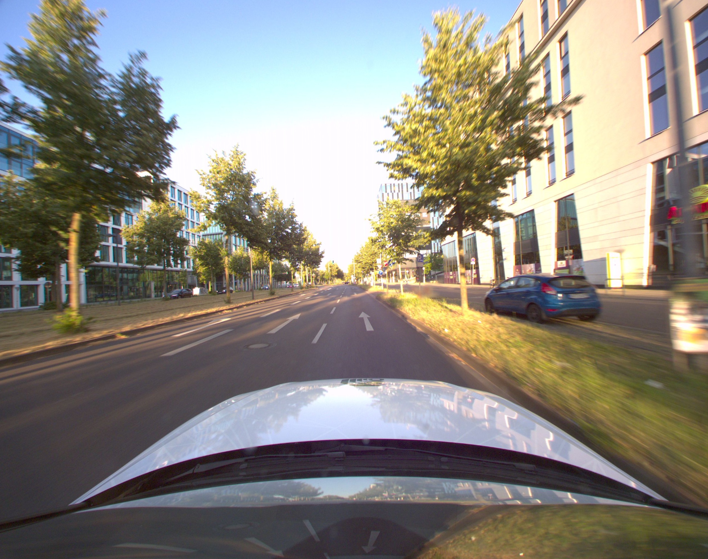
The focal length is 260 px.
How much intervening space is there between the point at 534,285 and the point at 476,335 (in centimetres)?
347

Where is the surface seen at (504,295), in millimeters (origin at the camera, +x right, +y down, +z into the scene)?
(4963, 592, 9052)

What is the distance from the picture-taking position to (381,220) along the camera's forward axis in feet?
58.0

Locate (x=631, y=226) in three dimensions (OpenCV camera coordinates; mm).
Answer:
(15897, -2953, 15457)

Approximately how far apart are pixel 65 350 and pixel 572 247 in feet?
88.7

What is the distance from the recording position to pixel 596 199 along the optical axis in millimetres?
17522

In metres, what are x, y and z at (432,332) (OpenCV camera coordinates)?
(1.95, 1.43, 7.02)

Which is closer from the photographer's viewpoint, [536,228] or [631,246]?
[631,246]

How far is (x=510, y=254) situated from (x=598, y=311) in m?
22.5

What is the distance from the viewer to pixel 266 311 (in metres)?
14.2

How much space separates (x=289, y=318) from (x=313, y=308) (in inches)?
152

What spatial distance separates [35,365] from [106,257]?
5752 cm

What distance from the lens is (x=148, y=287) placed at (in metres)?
59.0

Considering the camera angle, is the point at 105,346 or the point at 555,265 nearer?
the point at 105,346

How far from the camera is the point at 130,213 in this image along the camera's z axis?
10.1 meters

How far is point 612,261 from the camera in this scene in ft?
52.5

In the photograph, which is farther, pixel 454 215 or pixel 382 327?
pixel 454 215

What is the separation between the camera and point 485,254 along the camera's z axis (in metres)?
32.3

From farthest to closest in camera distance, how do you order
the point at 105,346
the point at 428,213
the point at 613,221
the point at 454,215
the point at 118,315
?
1. the point at 613,221
2. the point at 118,315
3. the point at 428,213
4. the point at 454,215
5. the point at 105,346

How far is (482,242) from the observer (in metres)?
32.7

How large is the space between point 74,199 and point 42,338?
4.08m

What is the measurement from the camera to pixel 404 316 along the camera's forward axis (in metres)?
10.5

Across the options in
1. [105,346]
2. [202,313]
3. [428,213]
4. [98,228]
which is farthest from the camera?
[98,228]
